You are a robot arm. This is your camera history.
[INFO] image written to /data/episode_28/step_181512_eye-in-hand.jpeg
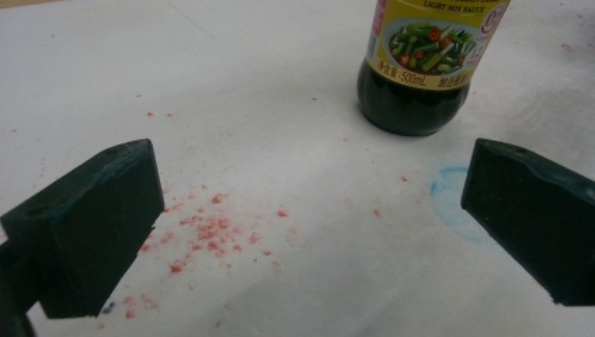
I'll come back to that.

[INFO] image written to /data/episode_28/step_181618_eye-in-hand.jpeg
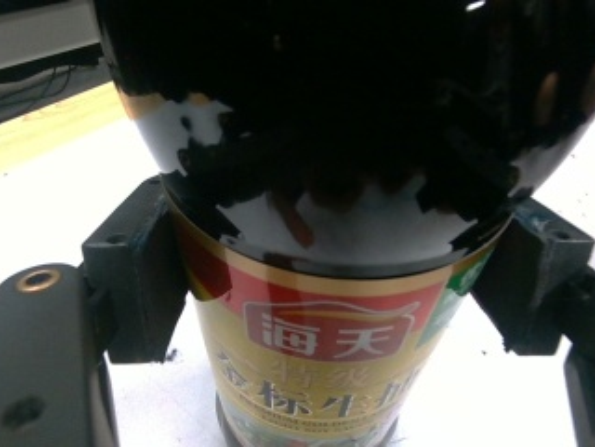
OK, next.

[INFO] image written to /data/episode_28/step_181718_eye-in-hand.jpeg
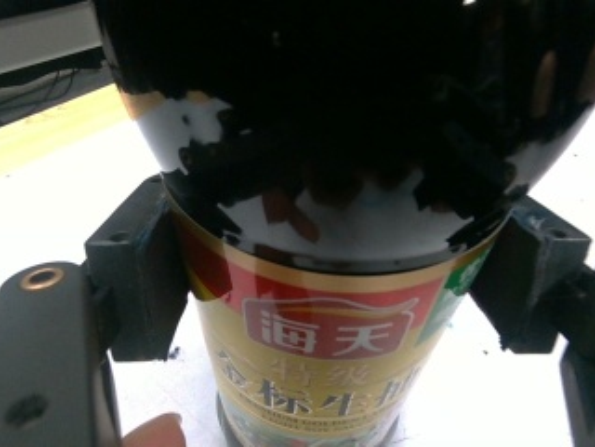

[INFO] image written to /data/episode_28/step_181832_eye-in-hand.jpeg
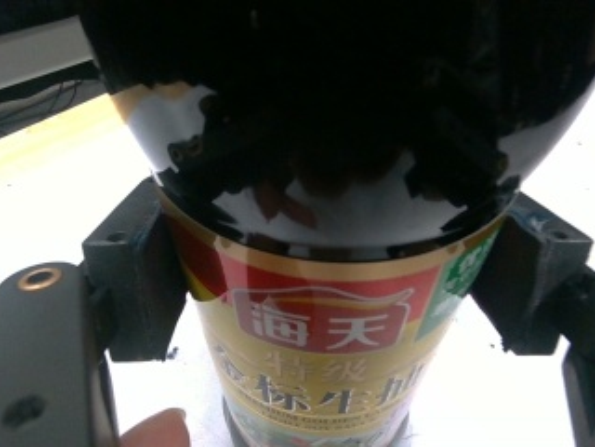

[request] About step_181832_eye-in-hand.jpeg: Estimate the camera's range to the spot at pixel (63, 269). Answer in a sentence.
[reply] I'd estimate 75 mm.
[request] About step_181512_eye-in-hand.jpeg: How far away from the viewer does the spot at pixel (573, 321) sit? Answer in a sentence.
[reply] I'd say 168 mm.
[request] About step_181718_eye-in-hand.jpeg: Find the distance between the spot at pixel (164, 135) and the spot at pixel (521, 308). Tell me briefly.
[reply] Estimated: 76 mm.
